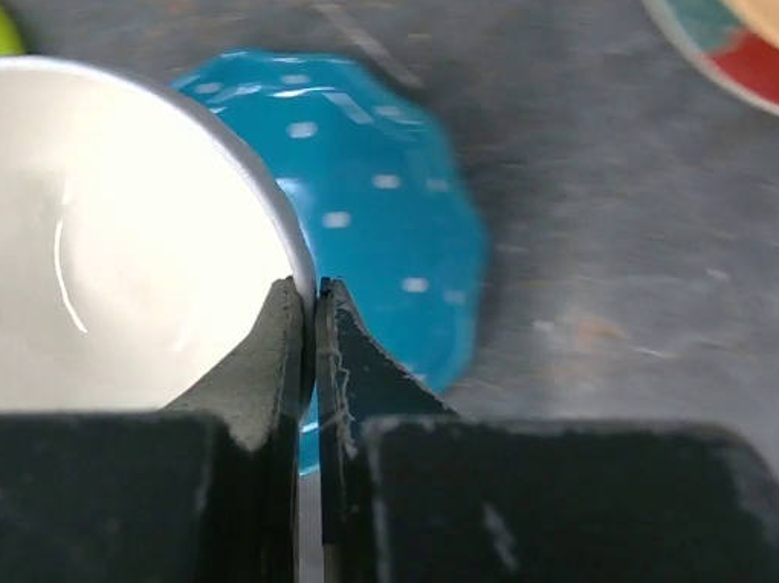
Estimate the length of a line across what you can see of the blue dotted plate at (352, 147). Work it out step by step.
Actual size ≈ 15.2 cm
Opposite edges: (265, 51), (474, 324)
Size in pixels = √((474 − 265)² + (324 − 51)²) = 344 px
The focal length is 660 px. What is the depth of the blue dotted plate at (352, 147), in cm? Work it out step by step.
Distance from the camera = focal length × actual size ÷ size in pixels = 660 × 15.2 ÷ 344 = 29.2 cm
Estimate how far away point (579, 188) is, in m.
0.286
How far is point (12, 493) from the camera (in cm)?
3.2
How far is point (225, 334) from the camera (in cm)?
17.7
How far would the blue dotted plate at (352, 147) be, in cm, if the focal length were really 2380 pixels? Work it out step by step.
Distance from the camera = focal length × actual size ÷ size in pixels = 2380 × 15.2 ÷ 344 = 105.2 cm
